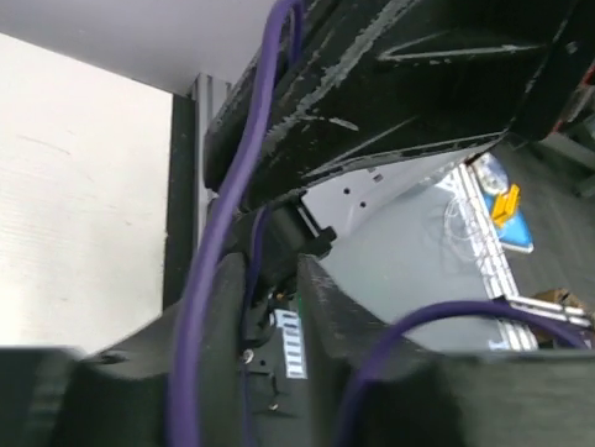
Input: In this picture, how far from the camera is the surface at (x=482, y=41) (mm)? Digits only.
Output: 114
Input: Less than 2000 millimeters between the lens and the surface at (x=535, y=217)?
Output: No.
Input: the depth at the surface at (x=527, y=185) (mm)? Digits only.
Output: 2661
Input: which of the surface at (x=167, y=304) and the surface at (x=212, y=89) does the camera see from farther away
Output: surface at (x=212, y=89)
Input: Distance, the surface at (x=212, y=89) to the surface at (x=482, y=41) (mm)? Digits only.
Output: 617
